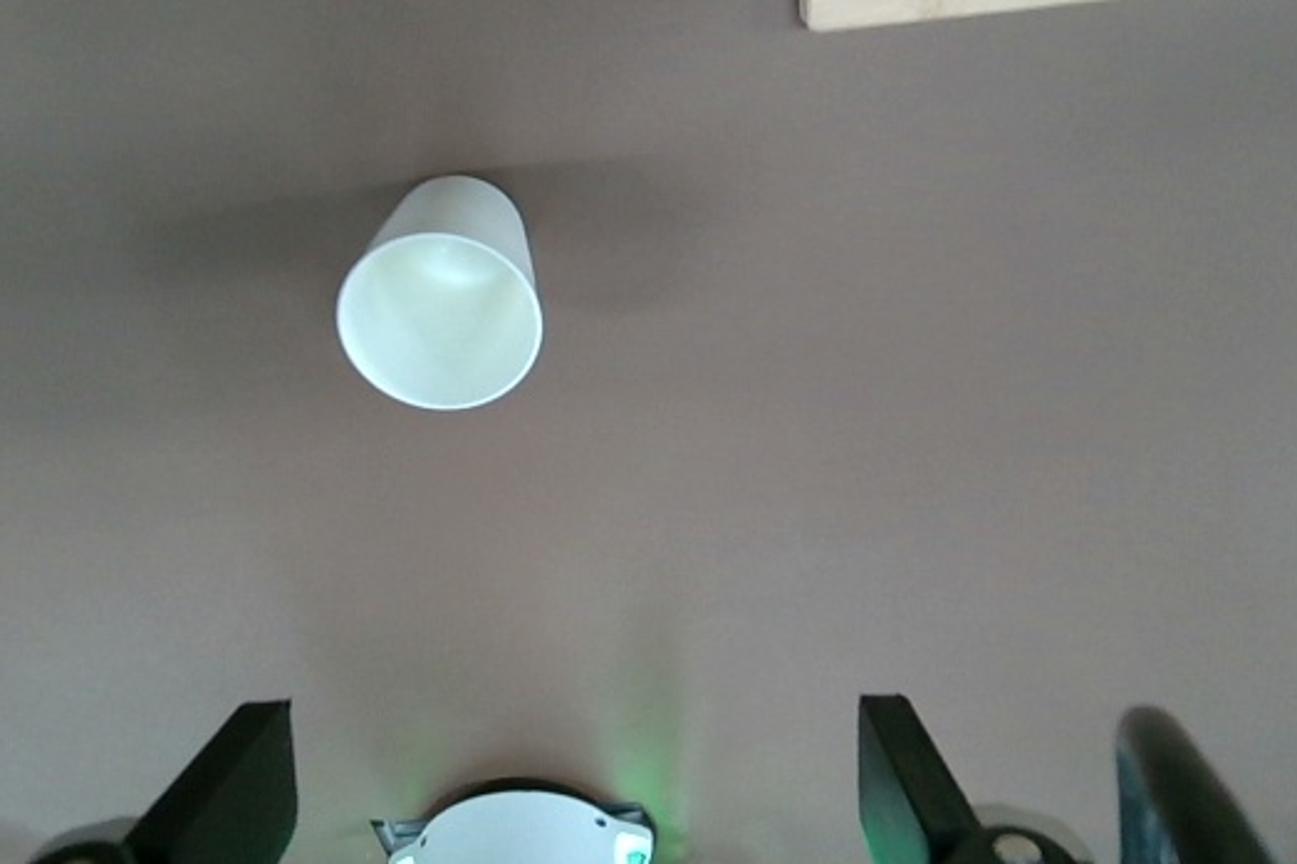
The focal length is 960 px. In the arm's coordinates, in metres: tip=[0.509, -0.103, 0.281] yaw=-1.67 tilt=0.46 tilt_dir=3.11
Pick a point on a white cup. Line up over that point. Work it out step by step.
White cup: at (439, 308)
Going straight down, the gripper lands at: (580, 138)
Gap right in the image ~ -0.061 m
Gap up in the image ~ -0.061 m
Image right, in the arm's axes = (cos(yaw), sin(yaw)) = (cos(-1.67), sin(-1.67)) = (-0.099, -0.995)
Image up, in the arm's axes = (-sin(yaw), cos(yaw)) = (0.995, -0.099)
Move = gap right * image right + gap up * image up = -0.061 * (-0.099, -0.995) + (-0.061) * (0.995, -0.099) = (-0.055, 0.067) m
New position = tip + move = (0.509, -0.103) + (-0.055, 0.067) = (0.454, -0.036) m
Distance to move = sqrt((-0.055)**2 + 0.067**2) = 0.087 m
Already lined up (within 0.02 m)? 0.087 >= 0.02, so no
